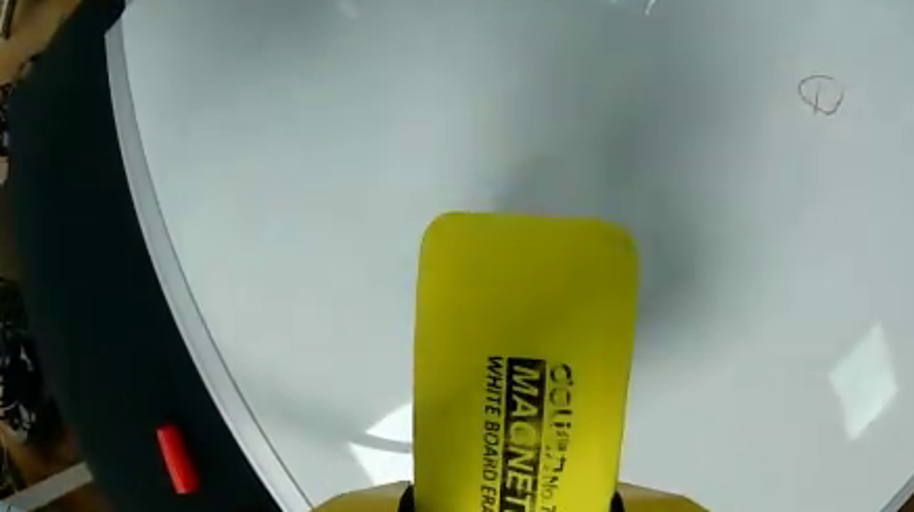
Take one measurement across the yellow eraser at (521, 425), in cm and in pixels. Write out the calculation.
Actual size ~ 4.3 cm
Opposite edges: (415, 420), (622, 430)
Size in the image = sqrt((622 - 415)**2 + (430 - 420)**2) = 207 px
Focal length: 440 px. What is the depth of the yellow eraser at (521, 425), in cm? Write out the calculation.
Depth = focal length * actual size / size in the image = 440 * 4.3 / 207 = 9.1 cm
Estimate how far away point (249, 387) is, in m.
0.18
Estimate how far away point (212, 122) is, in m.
0.17
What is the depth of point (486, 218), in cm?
9.1
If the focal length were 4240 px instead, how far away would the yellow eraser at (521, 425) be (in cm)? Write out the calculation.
Depth = focal length * actual size / size in the image = 4240 * 4.3 / 207 = 88.1 cm
